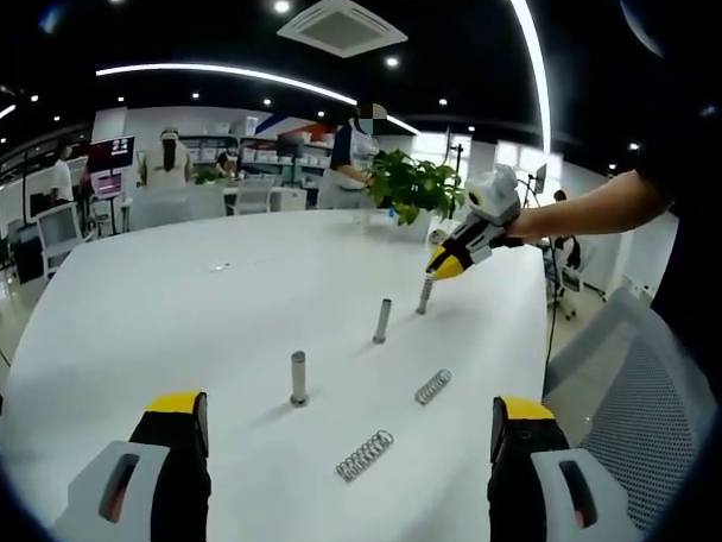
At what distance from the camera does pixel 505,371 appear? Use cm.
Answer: It's roughly 27.0 centimeters from the lens.
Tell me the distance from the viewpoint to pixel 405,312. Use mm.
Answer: Roughly 400 millimeters.
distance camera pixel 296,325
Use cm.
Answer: The depth is 32.4 centimeters.
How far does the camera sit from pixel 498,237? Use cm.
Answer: Maybe 32.2 centimeters.
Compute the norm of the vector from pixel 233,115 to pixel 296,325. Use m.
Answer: ~5.414 meters
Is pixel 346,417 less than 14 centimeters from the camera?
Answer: no
